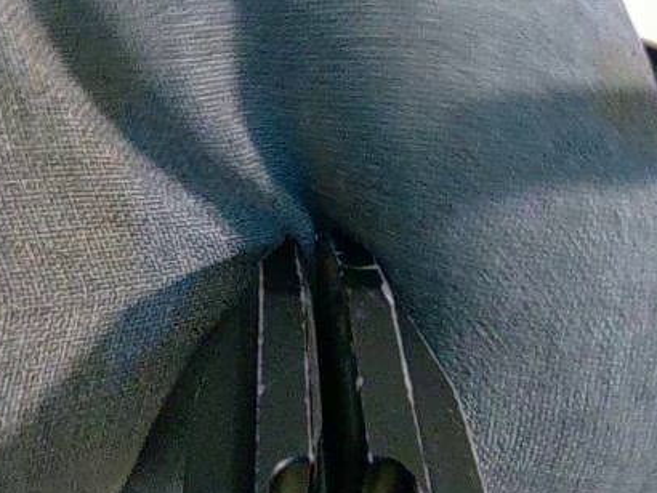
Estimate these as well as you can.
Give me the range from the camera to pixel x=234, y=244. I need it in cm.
Looks like 10.0 cm.

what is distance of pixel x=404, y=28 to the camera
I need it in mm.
Somewhere near 89 mm.

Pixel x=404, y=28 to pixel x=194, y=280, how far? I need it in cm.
Around 4.8 cm.

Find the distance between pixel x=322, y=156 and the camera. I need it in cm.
It's about 9.7 cm away.

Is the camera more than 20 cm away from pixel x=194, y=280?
no

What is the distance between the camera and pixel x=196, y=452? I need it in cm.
Somewhere near 6.8 cm.

